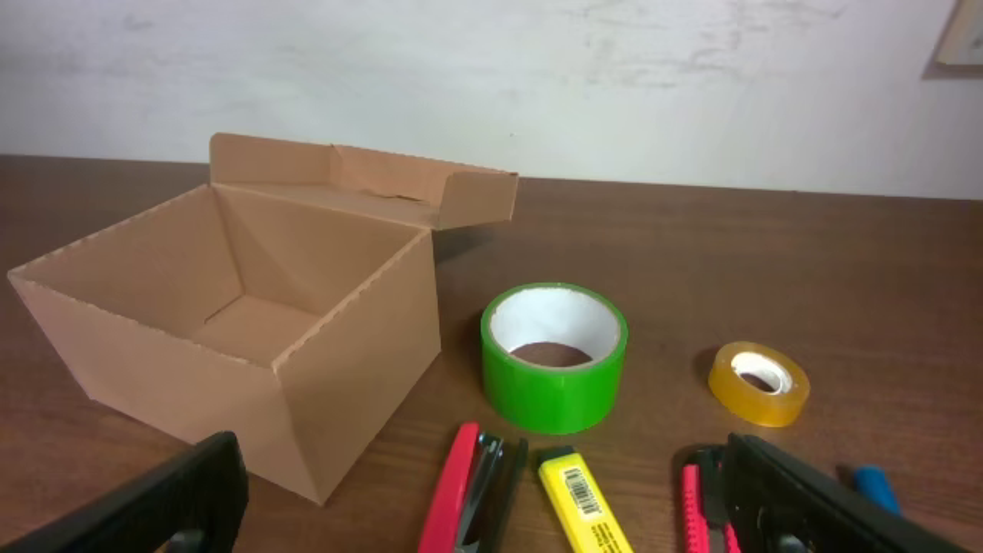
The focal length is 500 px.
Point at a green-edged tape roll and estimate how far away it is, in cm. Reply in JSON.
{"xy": [555, 400], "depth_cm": 28.0}
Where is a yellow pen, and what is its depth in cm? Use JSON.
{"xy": [592, 529], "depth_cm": 23.2}
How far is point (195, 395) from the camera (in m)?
0.248
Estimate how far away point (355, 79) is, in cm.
59.2
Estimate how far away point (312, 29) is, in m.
0.570
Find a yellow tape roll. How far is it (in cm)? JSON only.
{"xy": [759, 383], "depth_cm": 32.0}
